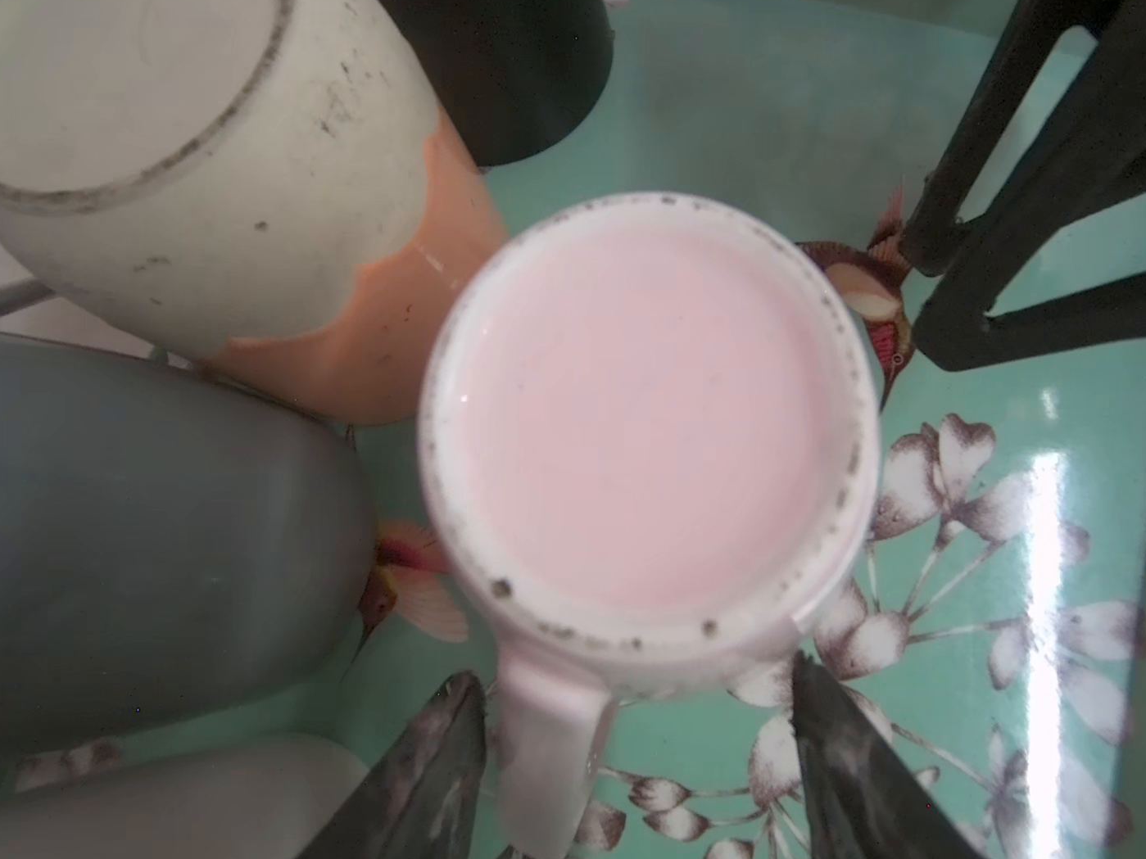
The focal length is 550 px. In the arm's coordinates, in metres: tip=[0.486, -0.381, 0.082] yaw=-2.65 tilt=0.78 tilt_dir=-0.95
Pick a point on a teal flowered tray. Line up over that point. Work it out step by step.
Teal flowered tray: pixel (1036, 637)
Where the gripper would land: (658, 659)
Error right in the picture ≈ 0.100 m
Error up in the picture ≈ 0.005 m
Picture right, in the arm's axes = (cos(yaw), sin(yaw)) = (cos(-2.65), sin(-2.65)) = (-0.882, -0.472)
Picture up, in the arm's axes = (-sin(yaw), cos(yaw)) = (0.472, -0.882)
Move = error right × picture right + error up × picture up = 0.100 × (-0.882, -0.472) + 0.005 × (0.472, -0.882) = (-0.086, -0.052) m
Goal = tip + move = (0.486, -0.381) + (-0.086, -0.052) = (0.400, -0.433) m
Distance to move = √((-0.086)² + (-0.052)²) = 0.100 m
Lined up before moving (within 0.02 m)? 0.100 ≥ 0.02, so no
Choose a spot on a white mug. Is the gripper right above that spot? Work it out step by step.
White mug: pixel (610, 248)
Where the gripper would land: (658, 659)
Error right in the picture ≈ 0.001 m
Error up in the picture ≈ 0.062 m
Picture right, in the arm's axes = (cos(yaw), sin(yaw)) = (cos(-2.65), sin(-2.65)) = (-0.882, -0.472)
Picture up, in the arm's axes = (-sin(yaw), cos(yaw)) = (0.472, -0.882)
Move = error right × picture right + error up × picture up = 0.001 × (-0.882, -0.472) + 0.062 × (0.472, -0.882) = (0.028, -0.055) m
Goal = tip + move = (0.486, -0.381) + (0.028, -0.055) = (0.514, -0.436) m
Distance to move = √(0.028² + (-0.055)²) = 0.062 m
Lined up (within 0.02 m)? 0.062 ≥ 0.02, so no
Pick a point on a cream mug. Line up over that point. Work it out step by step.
Cream mug: pixel (201, 136)
Where the gripper would land: (658, 659)
Error right in the picture ≈ -0.066 m
Error up in the picture ≈ 0.084 m
Picture right, in the arm's axes = (cos(yaw), sin(yaw)) = (cos(-2.65), sin(-2.65)) = (-0.882, -0.472)
Picture up, in the arm's axes = (-sin(yaw), cos(yaw)) = (0.472, -0.882)
Move = error right × picture right + error up × picture up = -0.066 × (-0.882, -0.472) + 0.084 × (0.472, -0.882) = (0.098, -0.043) m
Goal = tip + move = (0.486, -0.381) + (0.098, -0.043) = (0.584, -0.424) m
Distance to move = √(0.098² + (-0.043)²) = 0.107 m
Lined up before moving (within 0.02 m)? 0.107 ≥ 0.02, so no
